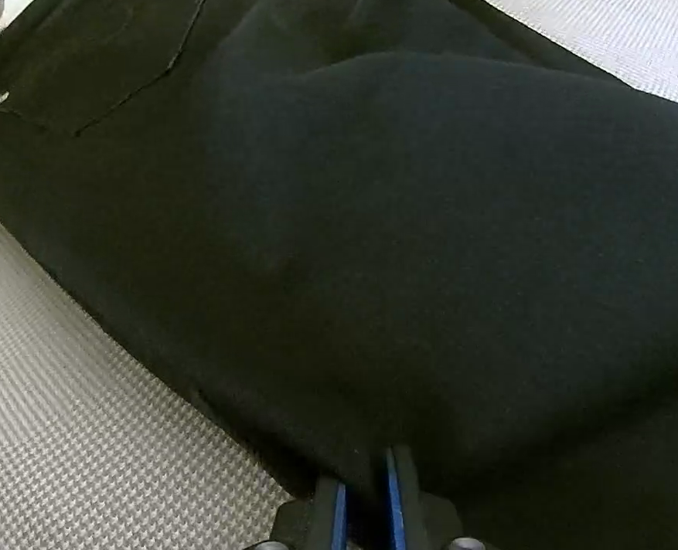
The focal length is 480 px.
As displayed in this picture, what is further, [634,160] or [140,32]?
[140,32]

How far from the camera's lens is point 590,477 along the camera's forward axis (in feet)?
0.342

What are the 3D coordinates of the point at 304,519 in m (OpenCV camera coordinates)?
(-0.007, 0.049, 0.087)

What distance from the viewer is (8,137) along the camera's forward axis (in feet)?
0.730

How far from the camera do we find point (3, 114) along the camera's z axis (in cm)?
23.3

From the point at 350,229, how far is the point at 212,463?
8.4cm

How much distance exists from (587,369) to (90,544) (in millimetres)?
167

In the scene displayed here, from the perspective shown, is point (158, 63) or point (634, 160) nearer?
point (634, 160)

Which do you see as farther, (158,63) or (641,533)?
(158,63)

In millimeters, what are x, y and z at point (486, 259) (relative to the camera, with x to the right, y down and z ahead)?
(42, -5, 131)

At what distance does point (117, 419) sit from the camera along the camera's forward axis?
149mm

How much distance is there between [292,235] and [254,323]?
0.095ft

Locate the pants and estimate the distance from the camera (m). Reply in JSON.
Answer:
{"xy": [407, 199], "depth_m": 0.143}

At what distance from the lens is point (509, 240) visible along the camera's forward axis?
0.132m

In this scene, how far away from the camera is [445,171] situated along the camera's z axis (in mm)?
145

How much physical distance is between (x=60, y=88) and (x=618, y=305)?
0.949 feet

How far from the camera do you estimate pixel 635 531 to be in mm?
94

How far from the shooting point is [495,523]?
0.342ft
